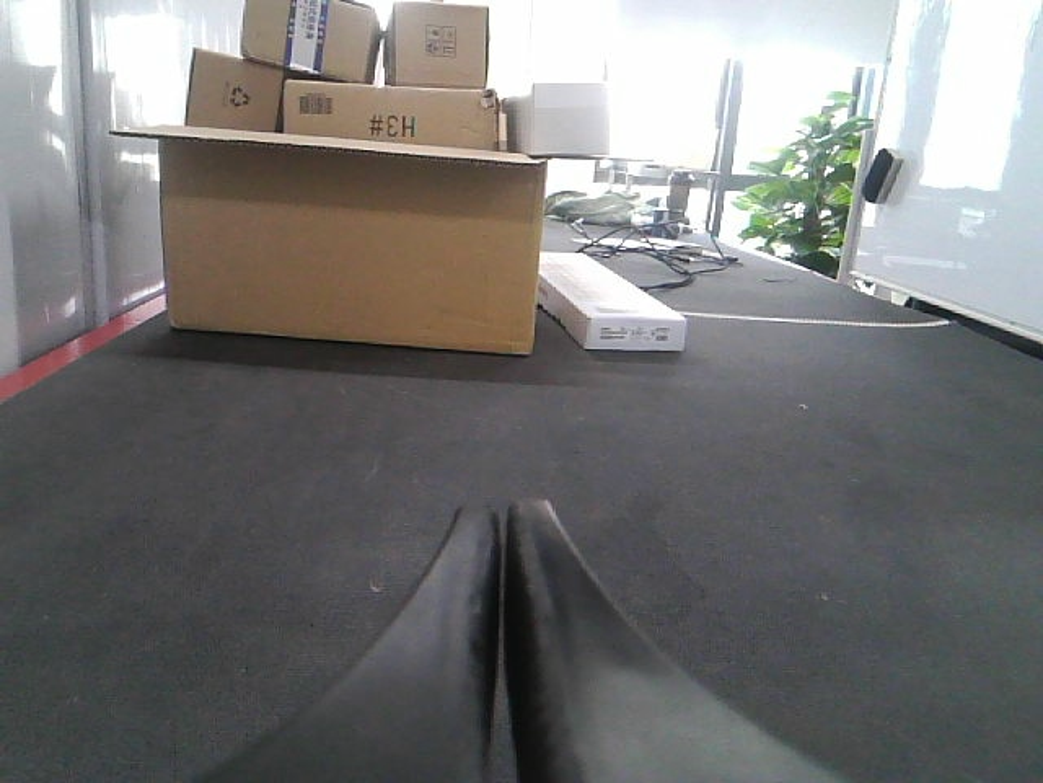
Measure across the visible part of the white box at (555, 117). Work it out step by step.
True size ≈ 7.3 cm
Edges: (555, 84), (555, 155)
Size in the image = 155 - 84 = 71 px
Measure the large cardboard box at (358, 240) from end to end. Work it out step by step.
True size ≈ 43.9 cm
Edges: (163, 225), (538, 254)
Size in the image = √((538 - 163)² + (254 - 225)²) = 376 px
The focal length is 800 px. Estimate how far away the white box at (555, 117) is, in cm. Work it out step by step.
Distance = focal length × true size / size in the image = 800 × 7.3 / 71 = 82.3 cm
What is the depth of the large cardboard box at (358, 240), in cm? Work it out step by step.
Distance = focal length × true size / size in the image = 800 × 43.9 / 376 = 93.4 cm
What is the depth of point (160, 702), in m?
0.371
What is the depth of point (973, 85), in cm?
142.0
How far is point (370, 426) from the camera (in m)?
0.725
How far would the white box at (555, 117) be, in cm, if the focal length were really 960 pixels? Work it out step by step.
Distance = focal length × true size / size in the image = 960 × 7.3 / 71 = 98.7 cm
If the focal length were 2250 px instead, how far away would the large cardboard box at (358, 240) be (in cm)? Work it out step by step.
Distance = focal length × true size / size in the image = 2250 × 43.9 / 376 = 262.7 cm
